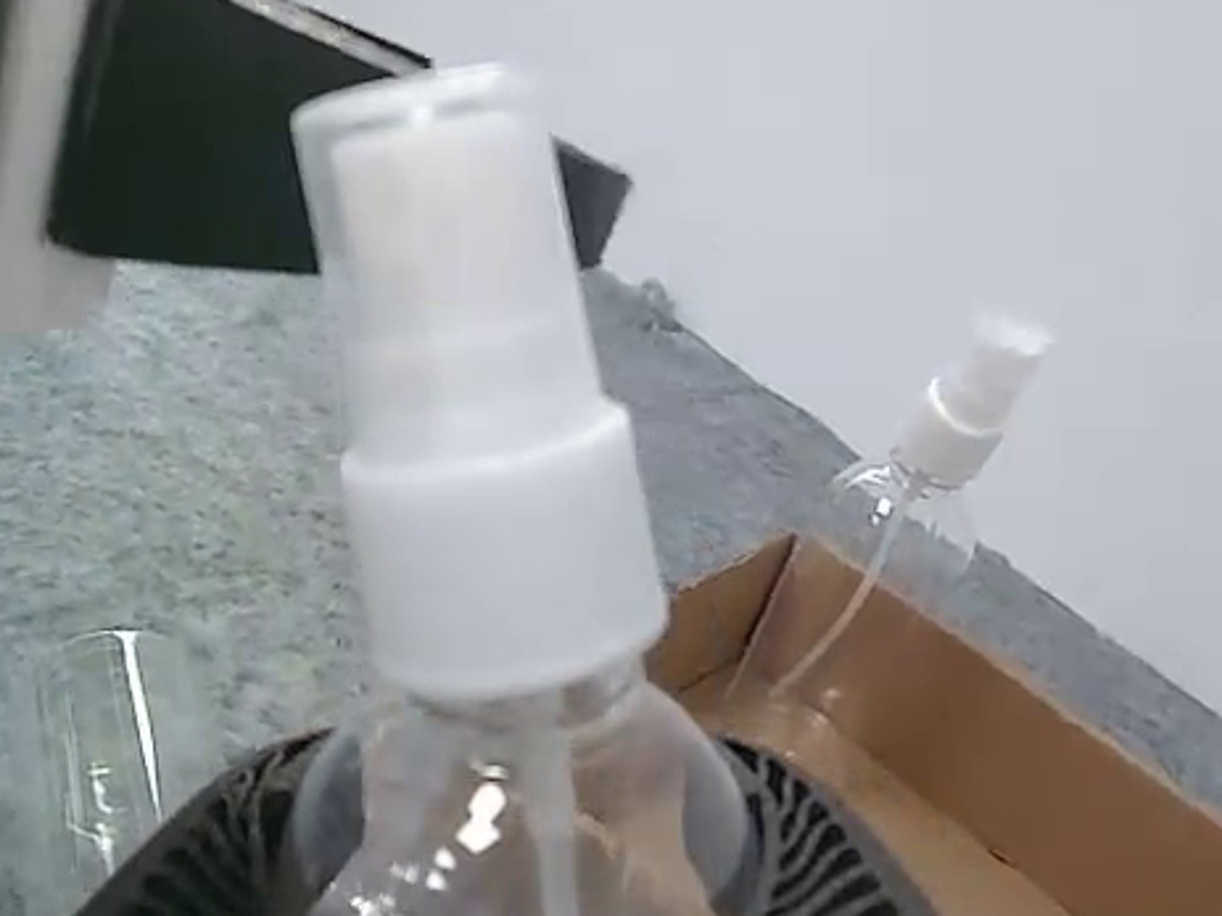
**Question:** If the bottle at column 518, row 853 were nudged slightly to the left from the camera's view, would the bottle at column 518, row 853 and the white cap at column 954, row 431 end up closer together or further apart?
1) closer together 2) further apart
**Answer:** 2) further apart

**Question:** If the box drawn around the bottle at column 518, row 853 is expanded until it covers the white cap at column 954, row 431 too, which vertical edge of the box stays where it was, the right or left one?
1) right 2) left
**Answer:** 2) left

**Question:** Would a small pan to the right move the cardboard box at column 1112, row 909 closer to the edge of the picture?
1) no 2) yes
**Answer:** 1) no

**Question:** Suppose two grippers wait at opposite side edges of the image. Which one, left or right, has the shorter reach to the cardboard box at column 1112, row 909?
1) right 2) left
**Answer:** 1) right

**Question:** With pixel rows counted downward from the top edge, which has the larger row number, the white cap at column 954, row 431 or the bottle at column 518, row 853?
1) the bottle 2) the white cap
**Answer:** 1) the bottle

